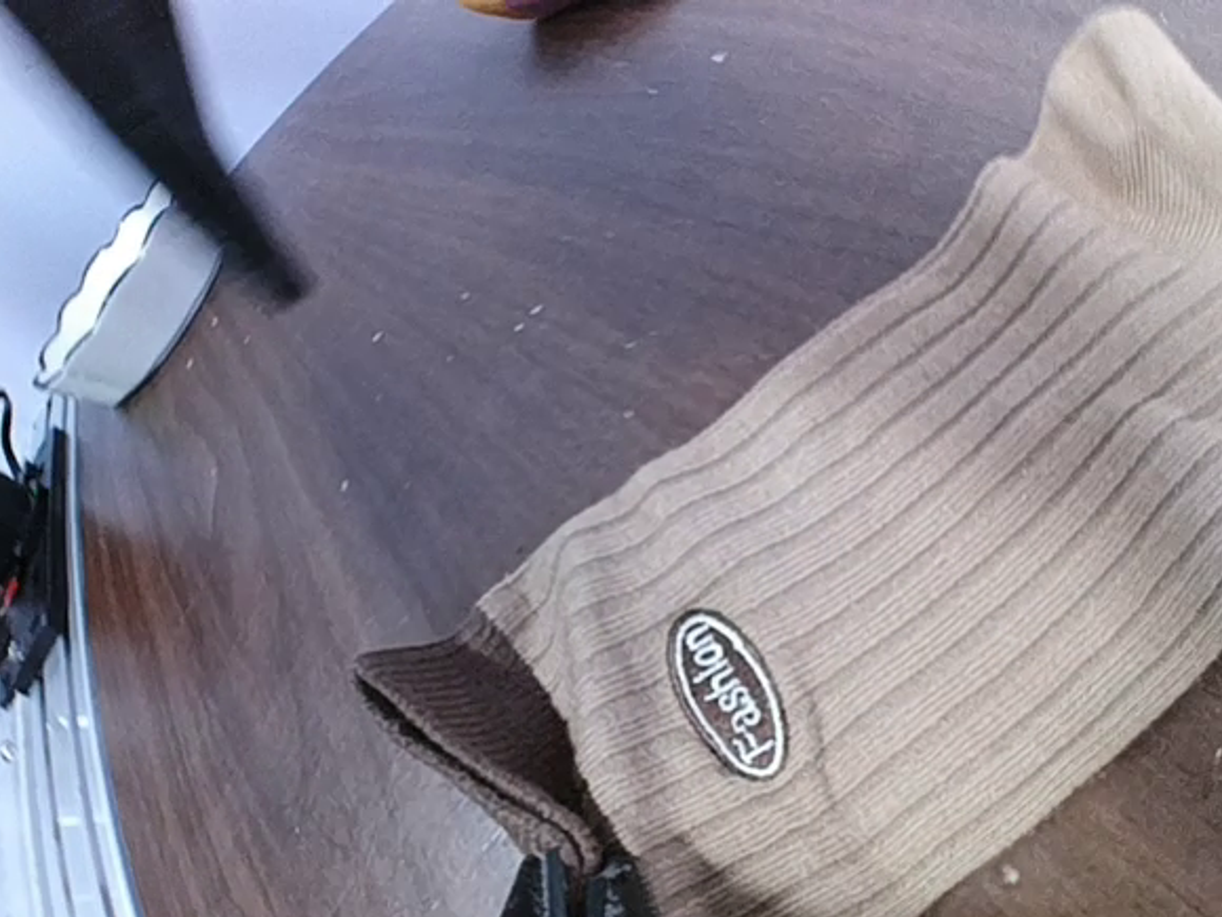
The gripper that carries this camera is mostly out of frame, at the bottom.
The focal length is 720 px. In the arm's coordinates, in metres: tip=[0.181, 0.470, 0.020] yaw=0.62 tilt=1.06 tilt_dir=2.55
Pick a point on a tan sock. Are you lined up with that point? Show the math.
Tan sock: at (894, 570)
Going straight down, the gripper lands at: (603, 884)
Offset right in the image ≈ 0.050 m
Offset up in the image ≈ 0.038 m
Image right, in the arm's axes = (cos(yaw), sin(yaw)) = (cos(0.62), sin(0.62)) = (0.814, 0.581)
Image up, in the arm's axes = (-sin(yaw), cos(yaw)) = (-0.581, 0.814)
Move = offset right · image right + offset up · image up = 0.050 · (0.814, 0.581) + 0.038 · (-0.581, 0.814) = (0.019, 0.060) m
Target = tip + move = (0.181, 0.470) + (0.019, 0.060) = (0.200, 0.530) m
Length of the move = √(0.019² + 0.060²) = 0.063 m
Lined up (within 0.02 m)? 0.063 ≥ 0.02, so no
